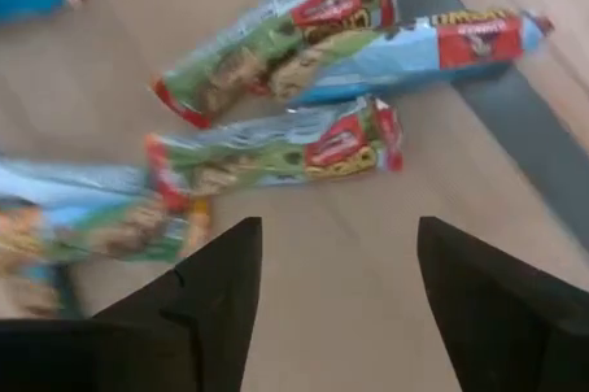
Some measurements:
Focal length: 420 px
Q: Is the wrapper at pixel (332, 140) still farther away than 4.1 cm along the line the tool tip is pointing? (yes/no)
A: yes
